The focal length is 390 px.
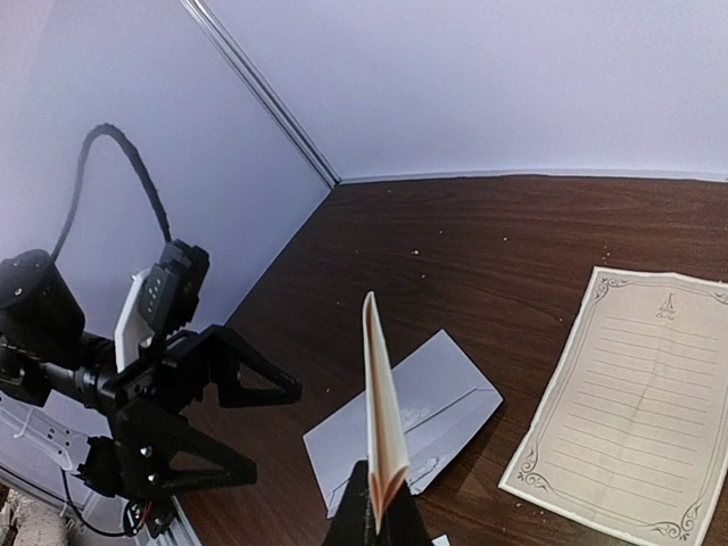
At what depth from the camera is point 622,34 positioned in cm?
32.1

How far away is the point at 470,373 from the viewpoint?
0.387 metres

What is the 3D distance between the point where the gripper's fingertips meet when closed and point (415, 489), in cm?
27.5

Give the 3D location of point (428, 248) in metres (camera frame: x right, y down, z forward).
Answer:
(0.086, -0.032, 0.562)

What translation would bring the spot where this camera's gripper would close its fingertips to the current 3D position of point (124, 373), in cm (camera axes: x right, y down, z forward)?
(-15.0, 0.8, 10.4)

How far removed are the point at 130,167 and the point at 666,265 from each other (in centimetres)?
85.6

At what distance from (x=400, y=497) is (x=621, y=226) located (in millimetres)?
448

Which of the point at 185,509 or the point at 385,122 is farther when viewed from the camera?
the point at 385,122

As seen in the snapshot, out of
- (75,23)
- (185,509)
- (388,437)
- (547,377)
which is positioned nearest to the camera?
(388,437)

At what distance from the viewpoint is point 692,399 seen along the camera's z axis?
0.235m

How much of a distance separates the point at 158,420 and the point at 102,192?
0.618m

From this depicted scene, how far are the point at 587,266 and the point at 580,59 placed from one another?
0.259 meters

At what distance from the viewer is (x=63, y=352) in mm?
207

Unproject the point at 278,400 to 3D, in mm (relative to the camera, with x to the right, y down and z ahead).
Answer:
(-69, 99, 277)

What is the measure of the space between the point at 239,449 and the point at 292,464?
113 millimetres

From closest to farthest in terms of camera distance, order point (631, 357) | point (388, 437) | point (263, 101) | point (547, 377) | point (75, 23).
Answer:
point (388, 437) < point (631, 357) < point (547, 377) < point (75, 23) < point (263, 101)

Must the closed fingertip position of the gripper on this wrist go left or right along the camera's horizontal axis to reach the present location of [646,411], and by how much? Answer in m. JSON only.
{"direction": "right", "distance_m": 0.236}

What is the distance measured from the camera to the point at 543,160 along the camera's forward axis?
54.7 centimetres

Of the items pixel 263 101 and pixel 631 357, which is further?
pixel 263 101

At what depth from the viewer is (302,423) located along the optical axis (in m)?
0.464

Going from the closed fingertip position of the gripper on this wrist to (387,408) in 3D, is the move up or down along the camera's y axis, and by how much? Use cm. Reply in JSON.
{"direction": "up", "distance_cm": 2.2}

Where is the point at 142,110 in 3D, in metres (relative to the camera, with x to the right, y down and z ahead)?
(-0.447, -0.315, 0.627)

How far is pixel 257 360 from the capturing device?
27.6cm

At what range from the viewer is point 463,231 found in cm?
54.6

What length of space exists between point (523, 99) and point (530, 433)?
0.435m

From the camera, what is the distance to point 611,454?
0.252 meters

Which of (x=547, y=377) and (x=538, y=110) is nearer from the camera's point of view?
(x=547, y=377)
